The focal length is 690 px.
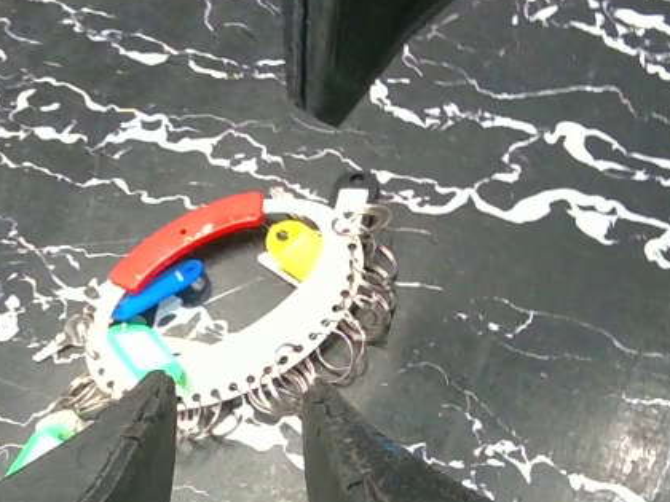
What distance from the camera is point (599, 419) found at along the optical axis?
27.8 cm

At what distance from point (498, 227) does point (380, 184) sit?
0.06 meters

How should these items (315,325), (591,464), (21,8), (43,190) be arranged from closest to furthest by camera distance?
(591,464) < (315,325) < (43,190) < (21,8)

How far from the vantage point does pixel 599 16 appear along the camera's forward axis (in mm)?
394

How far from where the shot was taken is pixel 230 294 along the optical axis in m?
0.32

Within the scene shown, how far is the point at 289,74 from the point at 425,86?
0.692 feet

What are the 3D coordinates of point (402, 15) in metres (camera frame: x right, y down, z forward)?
(0.015, -0.055, 0.170)

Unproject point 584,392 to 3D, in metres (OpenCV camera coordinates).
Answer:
(0.098, 0.057, 0.284)

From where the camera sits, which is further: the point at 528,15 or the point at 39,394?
the point at 528,15

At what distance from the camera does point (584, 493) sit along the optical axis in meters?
0.26

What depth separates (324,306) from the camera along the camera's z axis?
30.0cm

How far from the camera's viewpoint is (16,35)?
1.409ft

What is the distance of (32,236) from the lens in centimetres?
34.4

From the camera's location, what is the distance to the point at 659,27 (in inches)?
15.17

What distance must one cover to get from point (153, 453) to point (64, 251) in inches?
10.17

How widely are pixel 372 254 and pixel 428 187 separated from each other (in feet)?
0.15

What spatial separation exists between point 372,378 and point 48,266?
0.17 m

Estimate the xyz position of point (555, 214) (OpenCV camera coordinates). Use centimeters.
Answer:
(9.9, -1.6, 32.9)

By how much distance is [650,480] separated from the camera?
0.870 feet

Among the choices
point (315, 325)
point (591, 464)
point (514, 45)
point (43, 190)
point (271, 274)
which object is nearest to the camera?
point (591, 464)

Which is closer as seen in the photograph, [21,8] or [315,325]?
[315,325]

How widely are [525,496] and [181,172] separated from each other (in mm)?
224
